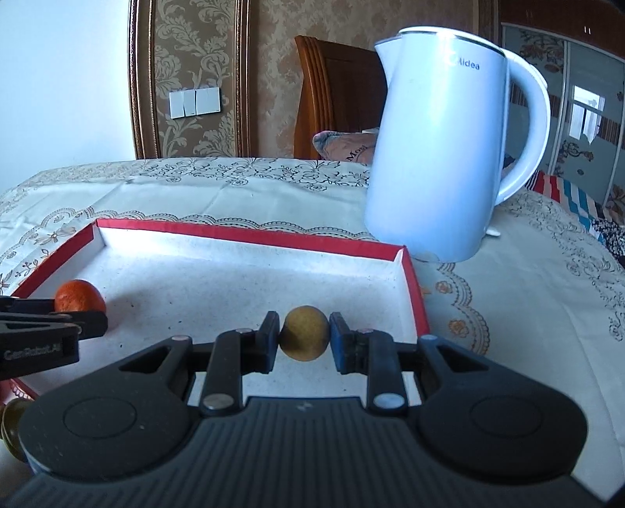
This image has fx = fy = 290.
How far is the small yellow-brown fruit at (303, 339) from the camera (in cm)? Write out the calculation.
True span ≈ 2.6 cm
Opposite edges: (297, 360), (314, 307)
Span in pixels = √((314 − 297)² + (360 − 307)²) = 56 px
Depth = focal length × true span / span in pixels = 290 × 2.6 / 56 = 13.5 cm
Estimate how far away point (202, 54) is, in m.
0.76
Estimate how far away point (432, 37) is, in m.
0.19
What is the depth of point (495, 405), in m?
0.05
